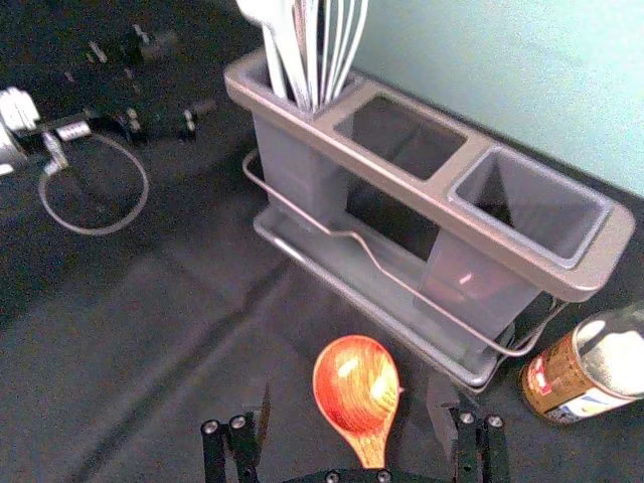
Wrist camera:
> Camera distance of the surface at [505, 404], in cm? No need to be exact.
29 cm
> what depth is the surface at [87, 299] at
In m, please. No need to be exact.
0.34 m
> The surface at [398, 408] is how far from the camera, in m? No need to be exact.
0.29 m
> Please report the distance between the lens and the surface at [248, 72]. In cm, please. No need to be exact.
25 cm
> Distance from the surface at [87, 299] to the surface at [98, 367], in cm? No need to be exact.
6 cm
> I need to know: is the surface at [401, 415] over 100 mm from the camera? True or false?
True
